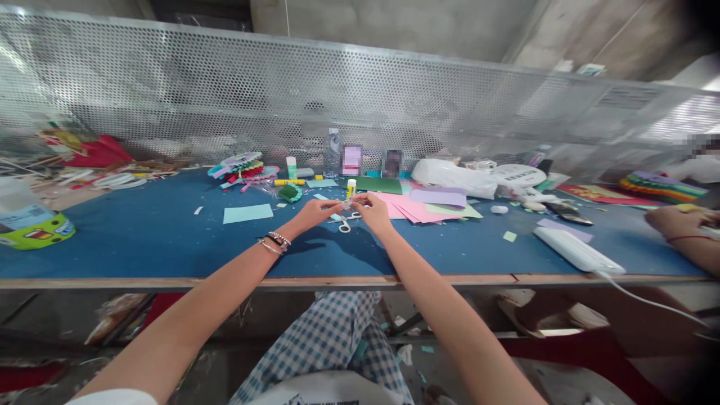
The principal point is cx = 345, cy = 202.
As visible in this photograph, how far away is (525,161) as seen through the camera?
737 mm

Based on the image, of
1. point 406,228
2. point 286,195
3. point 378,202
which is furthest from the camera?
point 286,195

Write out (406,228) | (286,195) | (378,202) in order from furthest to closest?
(286,195), (406,228), (378,202)

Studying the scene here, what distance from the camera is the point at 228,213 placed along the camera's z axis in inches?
17.51

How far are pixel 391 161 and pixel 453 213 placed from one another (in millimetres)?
368

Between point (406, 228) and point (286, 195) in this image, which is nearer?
point (406, 228)

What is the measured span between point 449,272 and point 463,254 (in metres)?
0.081

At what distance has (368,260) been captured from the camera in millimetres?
338

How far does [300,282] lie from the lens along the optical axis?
29.4 cm

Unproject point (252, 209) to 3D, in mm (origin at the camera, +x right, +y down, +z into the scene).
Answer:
(-247, 25, 469)

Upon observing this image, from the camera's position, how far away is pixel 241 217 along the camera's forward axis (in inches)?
17.04

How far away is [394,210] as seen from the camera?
1.689ft

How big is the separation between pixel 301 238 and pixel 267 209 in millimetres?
165

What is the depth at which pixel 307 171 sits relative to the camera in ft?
2.259

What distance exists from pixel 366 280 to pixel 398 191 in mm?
435

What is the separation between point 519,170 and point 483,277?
635mm

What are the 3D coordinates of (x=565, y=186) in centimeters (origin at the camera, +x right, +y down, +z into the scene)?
(108.0, -10.2, 86.0)

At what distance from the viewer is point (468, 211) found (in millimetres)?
537

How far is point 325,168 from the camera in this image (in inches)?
28.59

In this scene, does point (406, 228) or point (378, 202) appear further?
point (406, 228)

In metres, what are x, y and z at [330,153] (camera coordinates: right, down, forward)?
(-0.056, -0.255, 0.696)

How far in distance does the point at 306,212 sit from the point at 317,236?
0.307 feet
